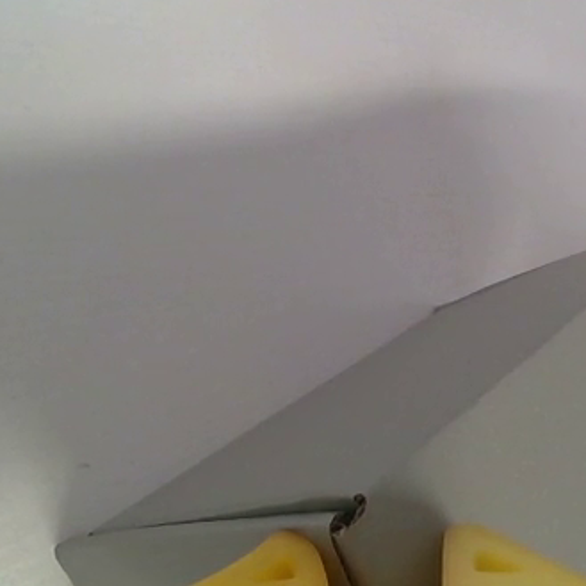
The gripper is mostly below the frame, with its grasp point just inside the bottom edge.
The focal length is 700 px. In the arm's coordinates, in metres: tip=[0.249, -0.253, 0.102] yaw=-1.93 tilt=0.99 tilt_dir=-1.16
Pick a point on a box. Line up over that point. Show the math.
Box: pixel (569, 405)
Where the gripper would land: (379, 574)
Error right in the image ≈ 0.047 m
Error up in the image ≈ 0.023 m
Image right, in the arm's axes = (cos(yaw), sin(yaw)) = (cos(-1.93), sin(-1.93)) = (-0.352, -0.936)
Image up, in the arm's axes = (-sin(yaw), cos(yaw)) = (0.936, -0.352)
Move = error right · image right + error up · image up = 0.047 · (-0.352, -0.936) + 0.023 · (0.936, -0.352) = (0.005, -0.052) m
Target = tip + move = (0.249, -0.253) + (0.005, -0.052) = (0.254, -0.305) m
Distance to move = √(0.005² + (-0.052)²) = 0.052 m
Already lined up (within 0.02 m)? 0.052 ≥ 0.02, so no
